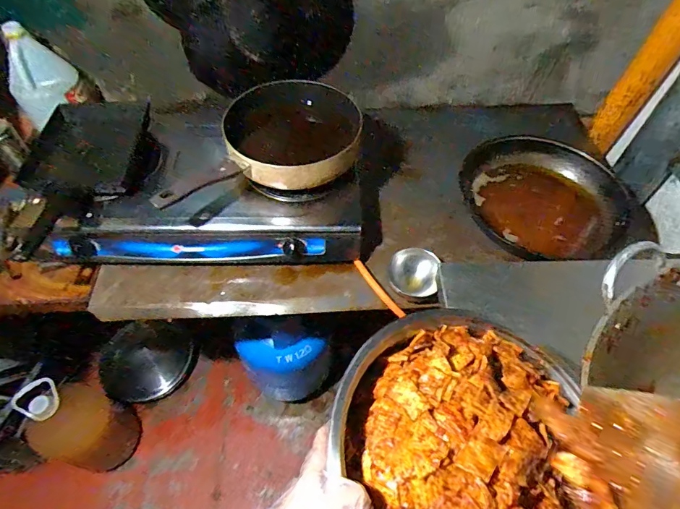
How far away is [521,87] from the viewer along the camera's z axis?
118.2 cm

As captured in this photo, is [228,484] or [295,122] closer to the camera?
[295,122]

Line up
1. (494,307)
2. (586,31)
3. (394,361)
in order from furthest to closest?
(586,31)
(494,307)
(394,361)

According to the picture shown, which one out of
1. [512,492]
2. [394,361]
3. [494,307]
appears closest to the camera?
[512,492]

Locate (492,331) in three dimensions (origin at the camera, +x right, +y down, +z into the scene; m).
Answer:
(0.194, 0.098, 0.529)

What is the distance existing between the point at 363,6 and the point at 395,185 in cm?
46.0

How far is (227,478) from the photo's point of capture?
1.275 m

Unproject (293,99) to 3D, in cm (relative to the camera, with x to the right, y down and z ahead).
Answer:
(-10.3, -34.2, 91.9)

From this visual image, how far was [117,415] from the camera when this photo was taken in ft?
4.291

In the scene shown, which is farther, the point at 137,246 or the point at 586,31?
the point at 586,31

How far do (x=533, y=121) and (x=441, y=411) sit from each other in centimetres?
109.7

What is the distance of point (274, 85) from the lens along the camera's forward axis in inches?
34.32

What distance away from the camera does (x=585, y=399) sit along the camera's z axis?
1.167 ft

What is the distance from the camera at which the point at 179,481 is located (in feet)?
4.144

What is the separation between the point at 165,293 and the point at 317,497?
0.600 metres

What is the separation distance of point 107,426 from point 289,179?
1.020 metres

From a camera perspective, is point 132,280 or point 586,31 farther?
point 586,31

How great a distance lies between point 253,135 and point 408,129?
526mm

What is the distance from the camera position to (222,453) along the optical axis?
1307mm

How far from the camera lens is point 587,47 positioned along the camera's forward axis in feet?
3.610

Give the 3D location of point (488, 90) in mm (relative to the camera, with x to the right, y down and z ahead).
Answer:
(420, -463, 1177)

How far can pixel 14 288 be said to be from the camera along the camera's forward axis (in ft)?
2.725

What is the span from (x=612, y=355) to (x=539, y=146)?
0.695 metres
